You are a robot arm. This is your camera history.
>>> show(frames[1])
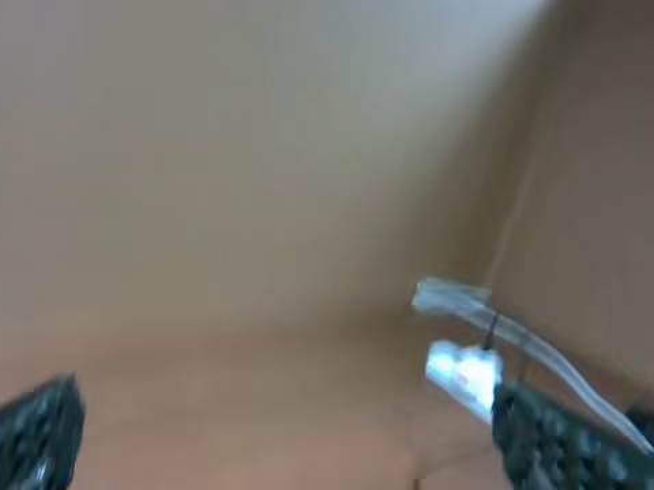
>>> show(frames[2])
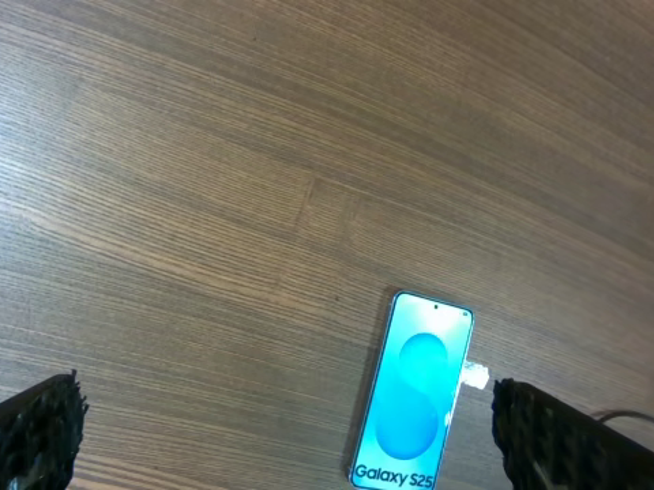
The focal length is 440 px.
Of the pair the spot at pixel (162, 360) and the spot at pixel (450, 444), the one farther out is the spot at pixel (450, 444).
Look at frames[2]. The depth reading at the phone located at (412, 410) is 331 millimeters.
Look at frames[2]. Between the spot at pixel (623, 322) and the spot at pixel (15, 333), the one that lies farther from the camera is the spot at pixel (623, 322).
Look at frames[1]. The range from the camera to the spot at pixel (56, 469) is 81 millimeters.
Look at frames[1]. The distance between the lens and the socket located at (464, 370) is 676 millimeters.
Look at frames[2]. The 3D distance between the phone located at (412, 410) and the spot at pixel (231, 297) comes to 158 millimeters.
